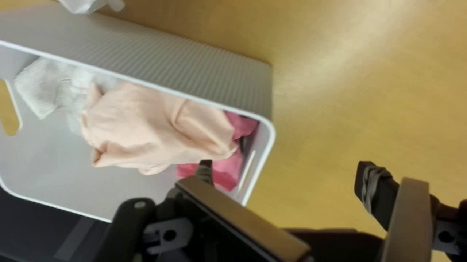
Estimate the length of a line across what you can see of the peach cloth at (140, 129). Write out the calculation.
True span ≈ 24.1 cm
Edges: (81, 120), (236, 144)
Span in pixels = sqrt((236 - 81)^2 + (144 - 120)^2) = 157 px
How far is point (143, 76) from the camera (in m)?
0.278
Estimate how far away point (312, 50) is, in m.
0.384
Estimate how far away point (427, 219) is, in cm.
9.2
